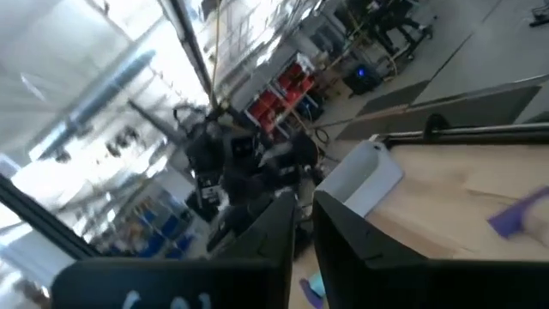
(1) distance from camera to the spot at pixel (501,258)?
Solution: 0.33 m
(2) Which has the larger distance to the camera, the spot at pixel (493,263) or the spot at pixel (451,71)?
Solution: the spot at pixel (451,71)
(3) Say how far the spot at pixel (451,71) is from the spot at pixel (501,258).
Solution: 3.52 m
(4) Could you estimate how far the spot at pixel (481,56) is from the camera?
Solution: 2.90 m
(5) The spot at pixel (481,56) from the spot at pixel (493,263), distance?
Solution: 3.71 m
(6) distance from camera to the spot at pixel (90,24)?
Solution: 2.59 m
